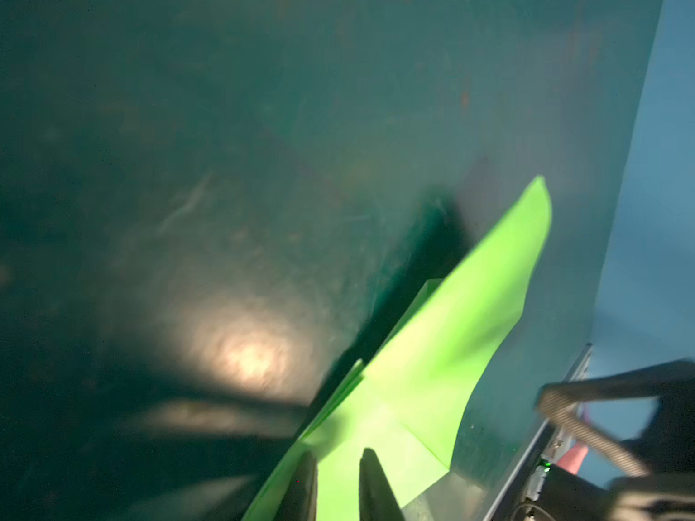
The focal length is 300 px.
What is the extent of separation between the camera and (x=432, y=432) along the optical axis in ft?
0.472

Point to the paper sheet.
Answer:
(449, 342)

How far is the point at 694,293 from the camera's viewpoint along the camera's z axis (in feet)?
1.401

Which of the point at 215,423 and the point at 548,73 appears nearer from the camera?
the point at 215,423

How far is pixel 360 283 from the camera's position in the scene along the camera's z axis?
0.318 feet

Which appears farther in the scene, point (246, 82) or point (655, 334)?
point (655, 334)

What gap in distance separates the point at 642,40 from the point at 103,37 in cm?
48.1

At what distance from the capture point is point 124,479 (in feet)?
0.187

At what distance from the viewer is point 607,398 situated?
16.7 cm

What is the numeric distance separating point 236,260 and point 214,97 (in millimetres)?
30

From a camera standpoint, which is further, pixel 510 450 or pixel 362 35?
pixel 510 450

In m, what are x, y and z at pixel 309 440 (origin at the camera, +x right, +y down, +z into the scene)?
(-0.012, 0.052, 0.091)

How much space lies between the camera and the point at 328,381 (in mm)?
94

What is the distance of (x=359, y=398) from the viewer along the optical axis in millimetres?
101

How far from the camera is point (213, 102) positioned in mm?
60

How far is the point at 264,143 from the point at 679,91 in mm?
567

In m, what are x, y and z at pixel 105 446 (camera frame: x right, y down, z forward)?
(-0.046, 0.033, 0.054)

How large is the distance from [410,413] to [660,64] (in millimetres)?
539
